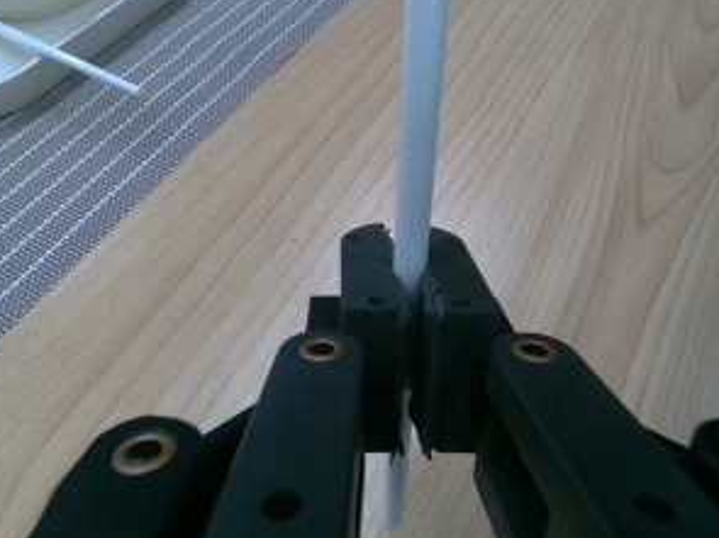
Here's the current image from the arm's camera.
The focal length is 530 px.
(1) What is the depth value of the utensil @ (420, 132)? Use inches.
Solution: 3.2 in
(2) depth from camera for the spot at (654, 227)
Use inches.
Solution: 7.2 in
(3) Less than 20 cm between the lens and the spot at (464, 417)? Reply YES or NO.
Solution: YES
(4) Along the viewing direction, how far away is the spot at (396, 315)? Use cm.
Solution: 8.0 cm
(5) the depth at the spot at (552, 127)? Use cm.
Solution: 21.4 cm
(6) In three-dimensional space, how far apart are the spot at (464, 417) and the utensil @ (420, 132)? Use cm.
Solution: 4.5 cm
